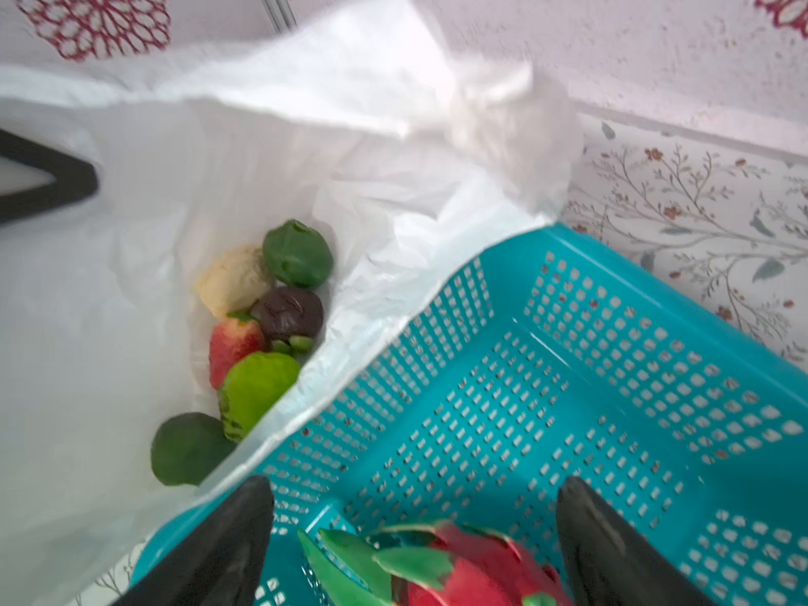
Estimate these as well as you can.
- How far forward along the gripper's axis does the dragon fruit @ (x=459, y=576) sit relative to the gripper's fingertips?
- 44 millimetres in the pointing direction.
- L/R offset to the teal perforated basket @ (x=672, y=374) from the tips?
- Probably 171 millimetres to the right.
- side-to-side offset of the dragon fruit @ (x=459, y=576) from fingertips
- About 24 millimetres to the right.
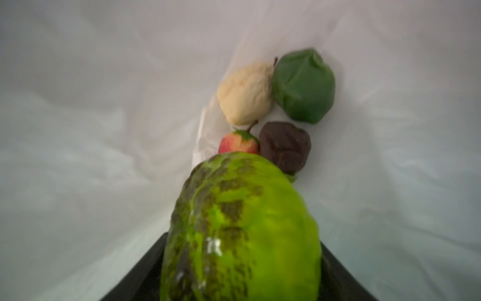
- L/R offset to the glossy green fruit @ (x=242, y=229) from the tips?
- Probably 1 millimetre to the right.
